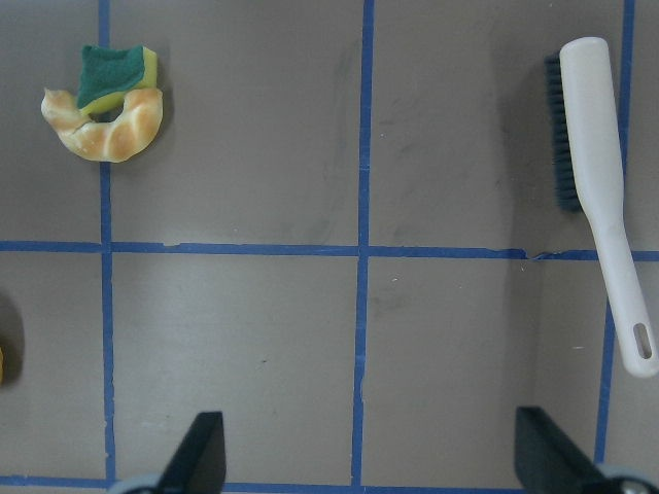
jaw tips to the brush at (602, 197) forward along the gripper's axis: 23.9 centimeters
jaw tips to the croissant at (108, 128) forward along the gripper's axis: 27.2 centimeters
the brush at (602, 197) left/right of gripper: right
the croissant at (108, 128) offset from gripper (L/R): left 20.9 centimeters
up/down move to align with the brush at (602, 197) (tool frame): up 7.8 centimeters
